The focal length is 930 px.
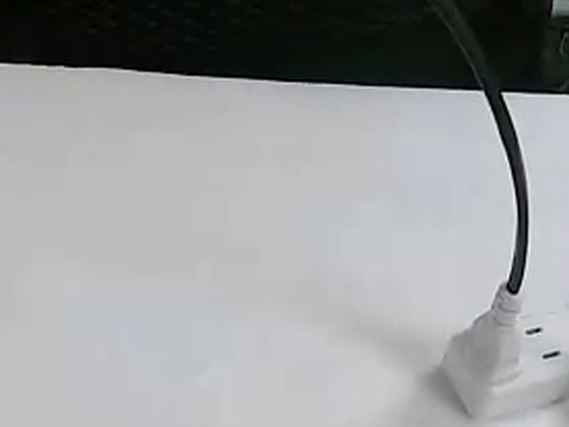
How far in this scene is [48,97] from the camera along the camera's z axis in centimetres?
39.7

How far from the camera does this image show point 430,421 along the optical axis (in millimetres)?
312

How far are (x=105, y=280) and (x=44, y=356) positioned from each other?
0.038 m

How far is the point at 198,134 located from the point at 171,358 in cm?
11.1

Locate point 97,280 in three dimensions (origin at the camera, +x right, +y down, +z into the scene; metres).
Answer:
(-0.067, 0.024, 0.333)

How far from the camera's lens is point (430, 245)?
0.362m

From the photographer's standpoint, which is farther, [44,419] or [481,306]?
[481,306]

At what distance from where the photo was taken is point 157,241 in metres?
0.348

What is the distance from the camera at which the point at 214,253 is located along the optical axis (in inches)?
13.66

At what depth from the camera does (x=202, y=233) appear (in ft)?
1.159

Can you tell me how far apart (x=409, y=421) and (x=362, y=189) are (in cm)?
10.2

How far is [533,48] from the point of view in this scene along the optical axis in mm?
685

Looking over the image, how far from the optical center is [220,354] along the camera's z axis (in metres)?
0.319

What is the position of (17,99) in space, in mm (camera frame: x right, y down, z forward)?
(-114, -50, 394)

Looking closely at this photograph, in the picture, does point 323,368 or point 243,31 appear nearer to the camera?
point 323,368

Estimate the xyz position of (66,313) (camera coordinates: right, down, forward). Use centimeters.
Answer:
(-7.6, 3.5, 32.2)

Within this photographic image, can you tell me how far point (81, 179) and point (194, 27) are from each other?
12.39 inches

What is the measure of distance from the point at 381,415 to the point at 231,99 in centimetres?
15.9

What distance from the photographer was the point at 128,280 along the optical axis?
334 millimetres

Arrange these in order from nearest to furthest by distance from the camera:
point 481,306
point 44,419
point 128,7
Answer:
point 44,419 < point 481,306 < point 128,7

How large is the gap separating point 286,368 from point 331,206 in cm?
7.7

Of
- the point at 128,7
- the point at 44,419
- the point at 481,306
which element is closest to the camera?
the point at 44,419

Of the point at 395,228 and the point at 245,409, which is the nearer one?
the point at 245,409
